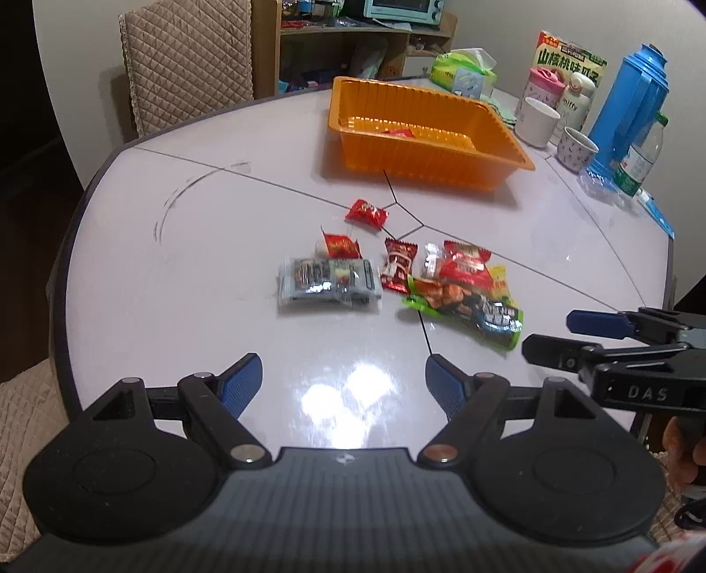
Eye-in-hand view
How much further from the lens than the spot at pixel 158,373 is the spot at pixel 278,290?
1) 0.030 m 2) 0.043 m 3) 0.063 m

3

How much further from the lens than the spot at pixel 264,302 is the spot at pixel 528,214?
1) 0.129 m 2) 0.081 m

1

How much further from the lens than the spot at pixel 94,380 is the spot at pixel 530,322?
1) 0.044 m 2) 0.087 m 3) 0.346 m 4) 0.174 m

2

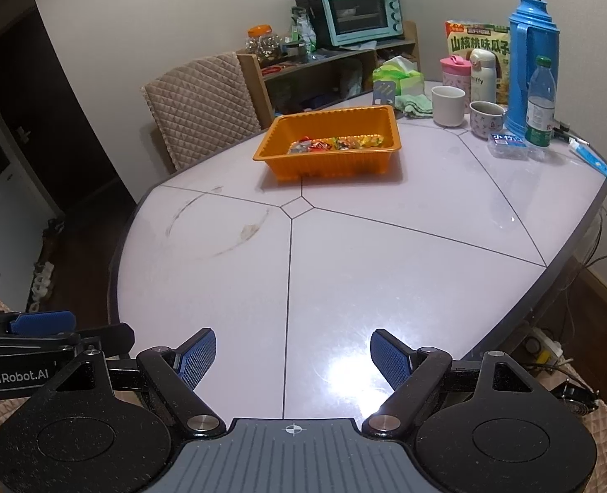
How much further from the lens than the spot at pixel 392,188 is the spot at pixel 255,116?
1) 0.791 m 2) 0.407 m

1

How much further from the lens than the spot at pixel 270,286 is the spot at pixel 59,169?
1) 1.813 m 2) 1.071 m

1

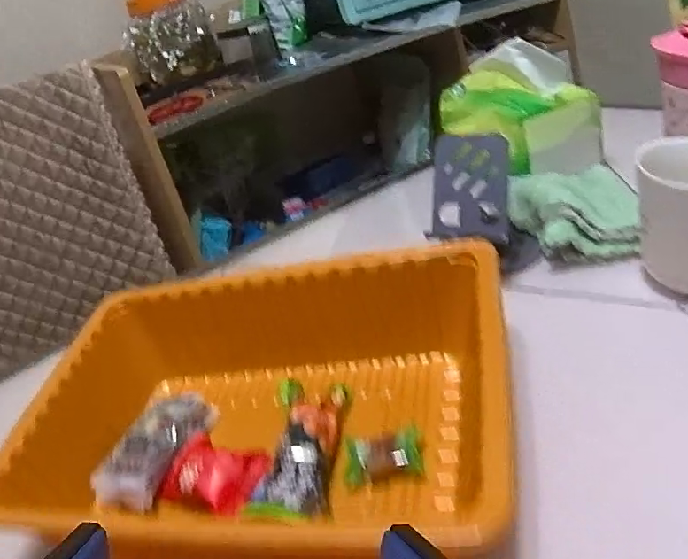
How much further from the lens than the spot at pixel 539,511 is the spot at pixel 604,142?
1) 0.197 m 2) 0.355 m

2

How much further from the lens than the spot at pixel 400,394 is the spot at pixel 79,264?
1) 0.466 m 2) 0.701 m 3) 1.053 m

2

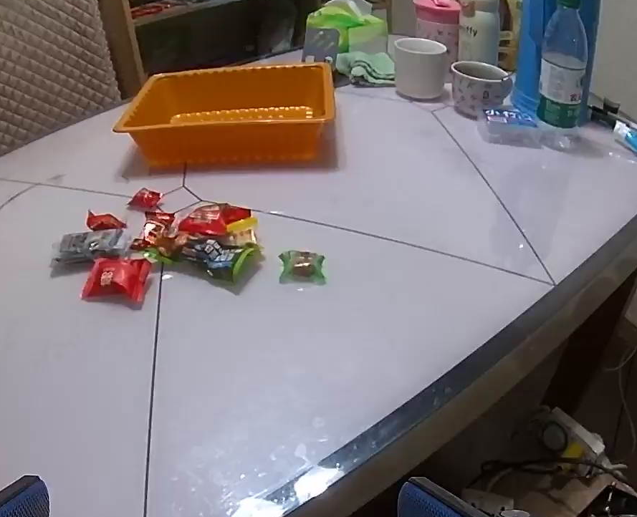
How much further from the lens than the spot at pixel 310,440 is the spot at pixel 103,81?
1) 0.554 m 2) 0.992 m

2

